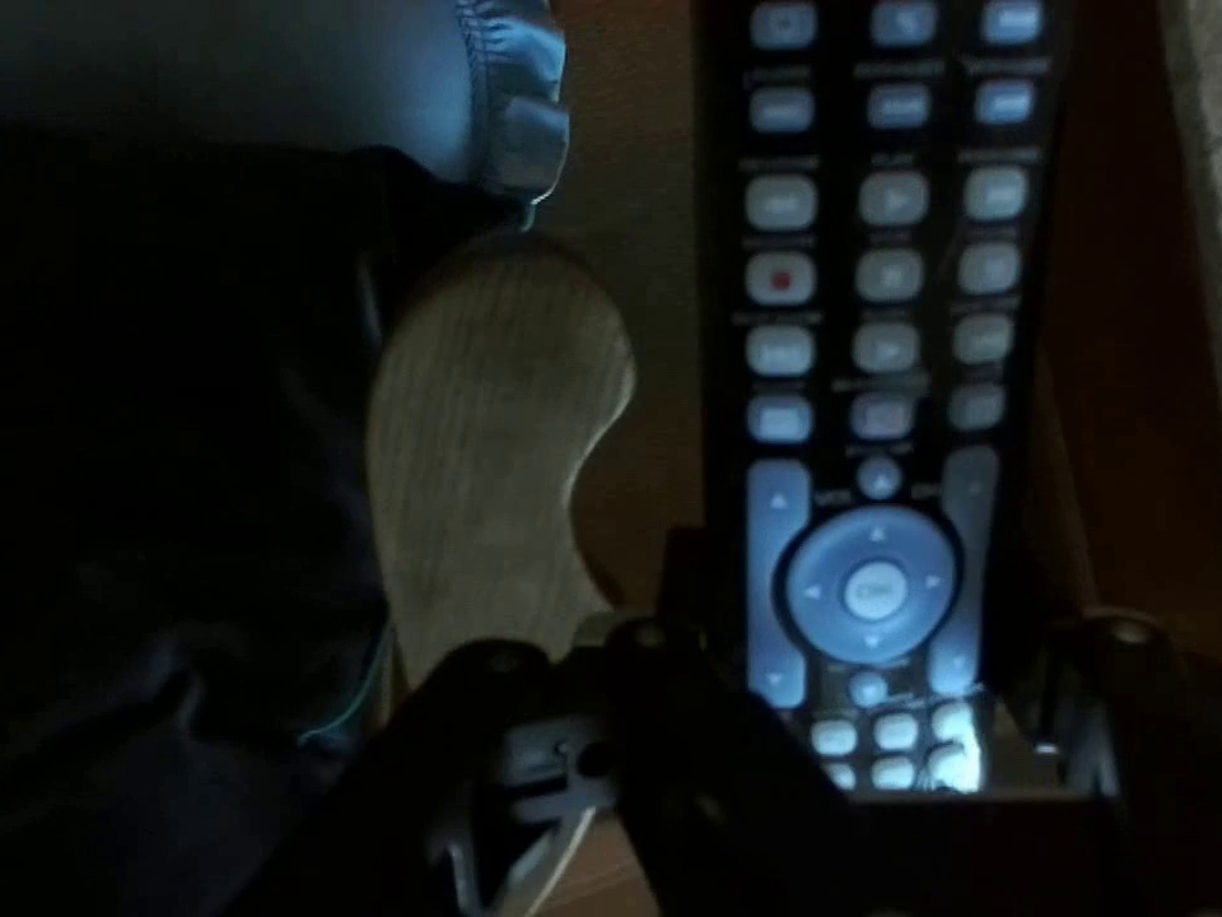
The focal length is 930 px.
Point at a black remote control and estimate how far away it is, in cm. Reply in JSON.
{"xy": [873, 99], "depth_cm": 11.7}
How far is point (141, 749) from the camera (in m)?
0.27
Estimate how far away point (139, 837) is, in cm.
26.2
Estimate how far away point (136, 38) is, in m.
0.39
